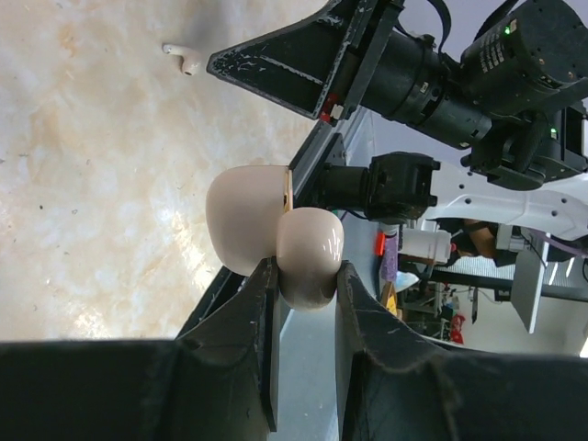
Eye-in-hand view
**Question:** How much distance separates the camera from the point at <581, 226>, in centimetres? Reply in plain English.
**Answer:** Looking through the camera, the point at <581, 226> is about 44.5 cm away.

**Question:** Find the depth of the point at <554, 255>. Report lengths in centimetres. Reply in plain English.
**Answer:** The range from the camera to the point at <554, 255> is 99.1 cm.

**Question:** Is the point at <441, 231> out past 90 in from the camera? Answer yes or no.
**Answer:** No

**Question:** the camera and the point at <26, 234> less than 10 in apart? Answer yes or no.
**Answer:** Yes

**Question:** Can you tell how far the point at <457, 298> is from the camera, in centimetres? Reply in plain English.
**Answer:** The estimated depth of the point at <457, 298> from the camera is 595.2 cm.

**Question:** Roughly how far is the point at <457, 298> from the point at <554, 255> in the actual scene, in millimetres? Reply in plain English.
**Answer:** Between the point at <457, 298> and the point at <554, 255>, the distance is 5395 mm.

